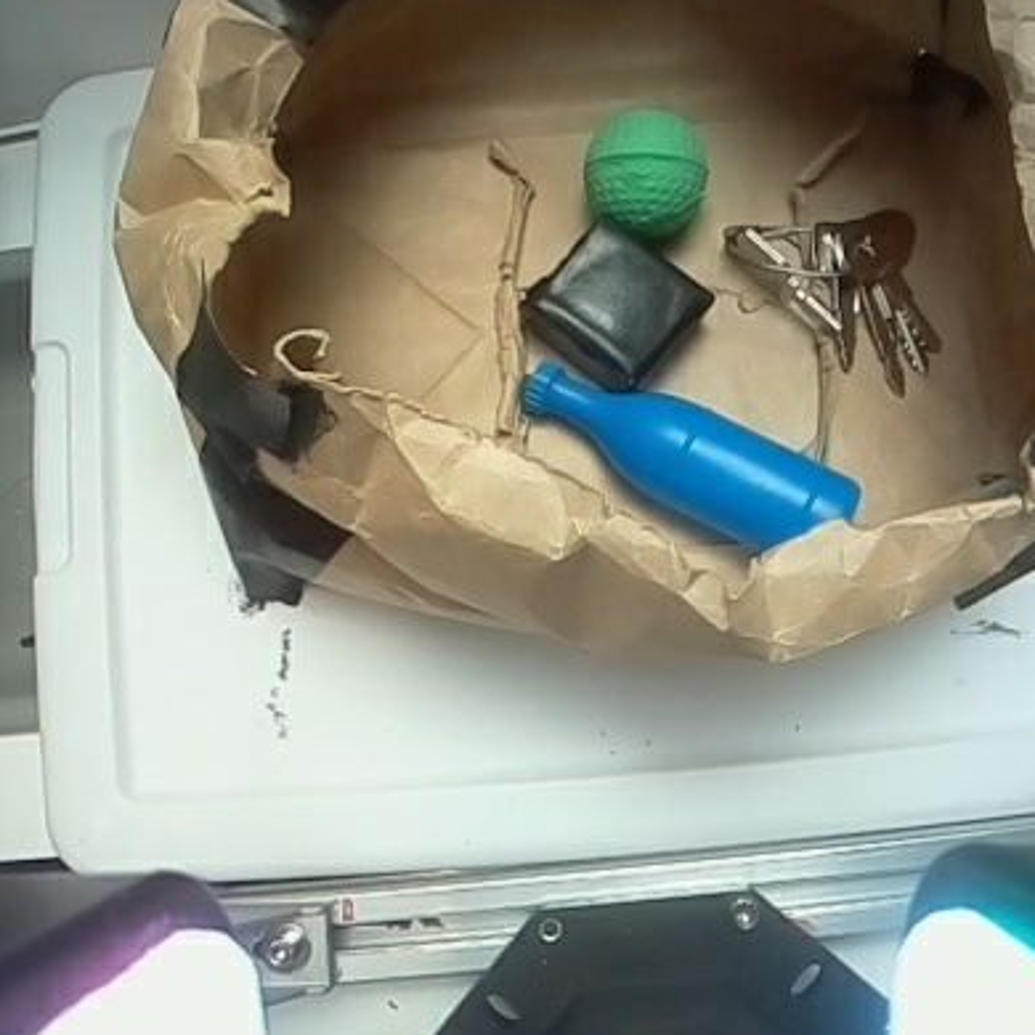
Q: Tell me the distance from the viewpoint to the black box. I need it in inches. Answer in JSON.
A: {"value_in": 11.0}
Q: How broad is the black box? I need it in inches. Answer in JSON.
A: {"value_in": 1.8}
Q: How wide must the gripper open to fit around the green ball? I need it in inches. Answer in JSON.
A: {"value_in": 1.5}
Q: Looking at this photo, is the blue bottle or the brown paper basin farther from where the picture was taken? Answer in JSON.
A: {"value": "blue bottle"}
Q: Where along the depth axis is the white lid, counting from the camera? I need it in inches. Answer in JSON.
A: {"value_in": 11.3}
